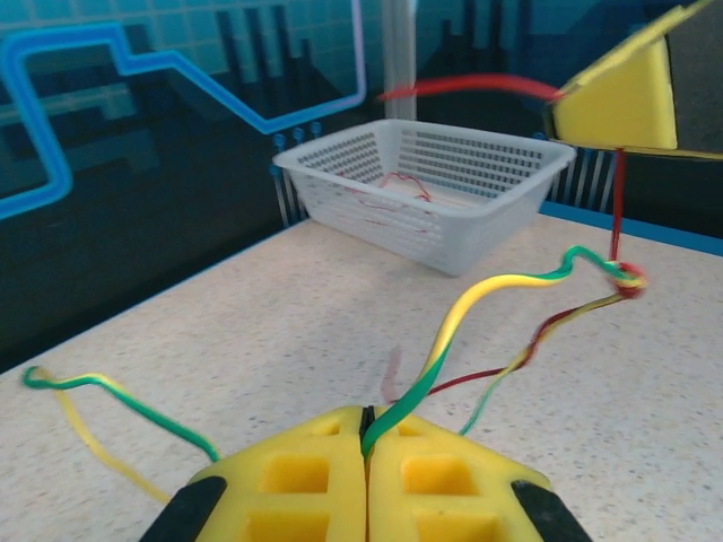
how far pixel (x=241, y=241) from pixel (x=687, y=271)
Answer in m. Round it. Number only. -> 0.57
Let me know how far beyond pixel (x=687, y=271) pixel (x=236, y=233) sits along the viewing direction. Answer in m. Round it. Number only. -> 0.14
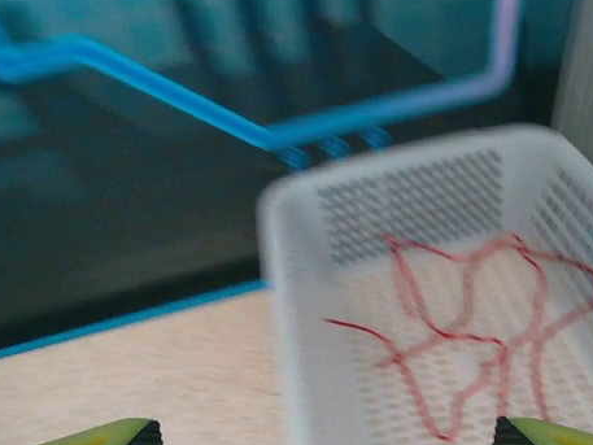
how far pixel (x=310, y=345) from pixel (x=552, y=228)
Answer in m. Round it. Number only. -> 0.24
